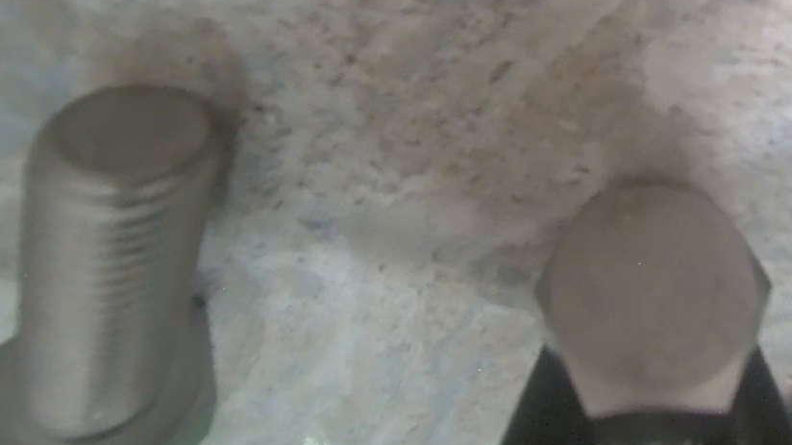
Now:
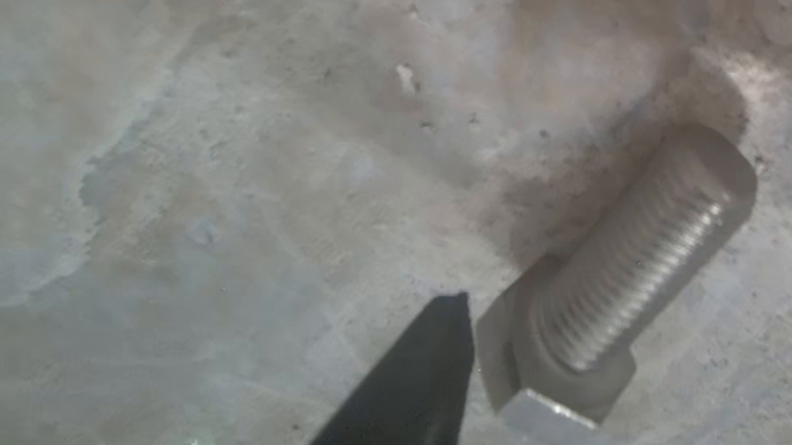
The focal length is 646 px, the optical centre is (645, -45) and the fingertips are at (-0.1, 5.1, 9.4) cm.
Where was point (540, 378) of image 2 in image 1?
out of view
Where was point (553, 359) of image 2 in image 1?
[33, 433]
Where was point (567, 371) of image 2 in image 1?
[58, 442]
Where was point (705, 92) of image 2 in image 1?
[122, 40]
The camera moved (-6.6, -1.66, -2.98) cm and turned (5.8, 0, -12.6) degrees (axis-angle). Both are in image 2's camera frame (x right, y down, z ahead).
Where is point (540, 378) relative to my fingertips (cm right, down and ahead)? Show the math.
Same point in image 1: out of view, so can't triangulate
Depth by eye ≈ 9.6 cm
Right of the camera ≈ -1.5 cm
Down from the camera ≈ 5.9 cm
From the fingertips = (right, down, depth) − fingertips = (-1.5, 5.9, 9.6) − (-0.1, 5.1, 9.4) = (-1.4, 0.8, 0.2) cm
Would the fingertips close on that exact spot? yes
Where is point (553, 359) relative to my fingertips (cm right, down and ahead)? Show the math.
Same point in image 1: (33, 433)
Lens distortion: small
With the camera's turn undone = (33, 433) rotated by (-5.8, 0, 12.6) degrees = (-116, 380)
Disparity in x = -116 − 553 = -669 px
Pixels from centre = -116 − 645 = -761 px
Depth = (focal length × move right − pixels from centre × move ahead) ÷ disparity = (646 × (-6.6) − (-761) × (-2.98)) ÷ (-669) = (-4263.6 − 2267.78) ÷ (-669) = -6531.38 ÷ (-669) = 9.8 cm
Right of the camera ≈ -1.4 cm
Down from the camera ≈ 5.7 cm
From the fingertips = (right, down, depth) − fingertips = (-1.4, 5.7, 9.8) − (-0.1, 5.1, 9.4) = (-1.3, 0.6, 0.4) cm
Would the fingertips close on that exact spot? yes
